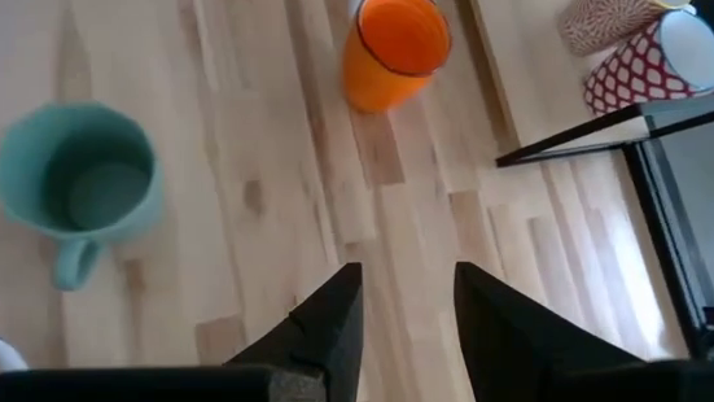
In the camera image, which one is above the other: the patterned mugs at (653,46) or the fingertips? the patterned mugs at (653,46)
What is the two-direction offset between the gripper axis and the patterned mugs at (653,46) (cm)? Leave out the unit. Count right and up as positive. 25.1, 6.2
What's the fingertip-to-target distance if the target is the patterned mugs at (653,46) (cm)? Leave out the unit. 41.7
